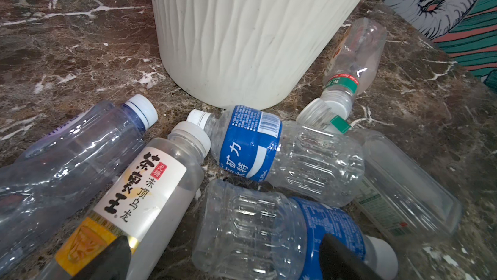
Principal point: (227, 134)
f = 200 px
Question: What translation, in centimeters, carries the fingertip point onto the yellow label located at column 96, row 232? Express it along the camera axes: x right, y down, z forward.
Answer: (-7.5, 0.7, 2.6)

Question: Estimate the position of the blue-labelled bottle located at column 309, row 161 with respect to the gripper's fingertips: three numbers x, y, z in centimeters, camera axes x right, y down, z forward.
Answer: (7.3, -2.7, 7.3)

